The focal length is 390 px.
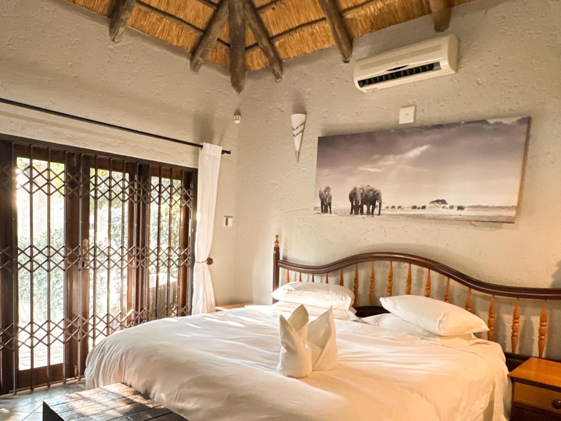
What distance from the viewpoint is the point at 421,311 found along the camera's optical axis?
242 centimetres

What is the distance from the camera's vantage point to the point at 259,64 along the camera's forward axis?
401cm

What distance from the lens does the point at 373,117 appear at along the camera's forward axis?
3.20 m

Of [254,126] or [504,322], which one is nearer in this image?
[504,322]

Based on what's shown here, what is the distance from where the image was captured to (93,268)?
3.15 meters

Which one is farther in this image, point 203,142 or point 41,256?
point 203,142

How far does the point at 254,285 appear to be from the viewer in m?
4.09

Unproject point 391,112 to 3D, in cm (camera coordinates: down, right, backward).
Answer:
(-78, 89, -310)

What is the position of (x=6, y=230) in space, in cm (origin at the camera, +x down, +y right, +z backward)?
(14, -195, -274)

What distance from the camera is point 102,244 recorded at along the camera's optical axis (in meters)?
3.23

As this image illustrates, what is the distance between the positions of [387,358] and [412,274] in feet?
3.49

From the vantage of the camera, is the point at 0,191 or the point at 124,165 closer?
the point at 0,191

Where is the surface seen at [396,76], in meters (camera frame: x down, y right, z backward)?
(-1.02, 0.88, -2.95)

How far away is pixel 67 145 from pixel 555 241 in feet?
11.3

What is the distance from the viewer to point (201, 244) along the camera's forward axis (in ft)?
12.4

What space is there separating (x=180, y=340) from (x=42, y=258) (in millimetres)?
1501

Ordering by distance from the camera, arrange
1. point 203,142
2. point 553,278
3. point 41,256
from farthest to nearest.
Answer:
point 203,142 → point 41,256 → point 553,278

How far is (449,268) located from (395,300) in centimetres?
45

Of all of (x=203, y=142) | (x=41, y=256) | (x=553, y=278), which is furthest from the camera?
(x=203, y=142)

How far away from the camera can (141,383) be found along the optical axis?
6.17ft

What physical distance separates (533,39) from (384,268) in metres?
1.84

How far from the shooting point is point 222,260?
4.15m

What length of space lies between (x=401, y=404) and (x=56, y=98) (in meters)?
3.05
